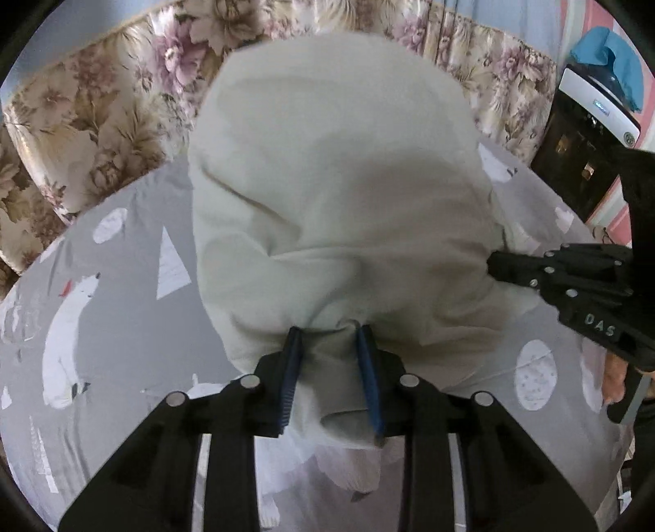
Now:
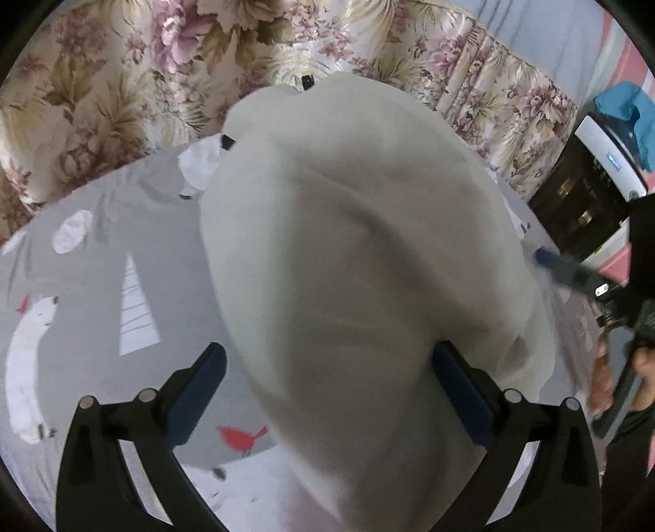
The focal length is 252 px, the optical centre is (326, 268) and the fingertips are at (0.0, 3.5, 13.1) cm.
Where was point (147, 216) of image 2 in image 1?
[176, 201]
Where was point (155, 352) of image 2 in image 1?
[187, 293]
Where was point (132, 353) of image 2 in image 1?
[167, 296]
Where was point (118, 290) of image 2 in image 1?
[157, 253]
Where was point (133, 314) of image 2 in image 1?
[168, 267]
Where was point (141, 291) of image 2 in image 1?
[174, 251]
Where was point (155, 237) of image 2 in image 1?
[183, 213]
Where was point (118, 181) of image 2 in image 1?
[147, 182]
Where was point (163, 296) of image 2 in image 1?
[193, 250]
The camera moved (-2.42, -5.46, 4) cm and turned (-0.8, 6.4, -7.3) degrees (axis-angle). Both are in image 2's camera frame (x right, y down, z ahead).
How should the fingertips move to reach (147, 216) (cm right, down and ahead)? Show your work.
Match in image 1: (176, 201)
Lens distortion: too large to triangulate
Estimated depth ≈ 17.7 cm
Right of the camera ≈ -15.8 cm
Down from the camera ≈ -4.6 cm
Offset = (right, down, depth) − fingertips = (-15.8, -4.6, 17.7) − (0.0, 3.5, 13.1) = (-15.8, -8.1, 4.6) cm
Is that point where the fingertips would close? no
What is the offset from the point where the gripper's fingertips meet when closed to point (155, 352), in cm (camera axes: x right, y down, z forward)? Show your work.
Match in image 1: (187, 293)
Lens distortion: too large to triangulate
Estimated depth ≈ 12.7 cm
Right of the camera ≈ -11.0 cm
Down from the camera ≈ 5.4 cm
Offset = (right, down, depth) − fingertips = (-11.0, 5.4, 12.7) − (0.0, 3.5, 13.1) = (-11.0, 1.9, -0.4) cm
Is that point where the fingertips would close? no
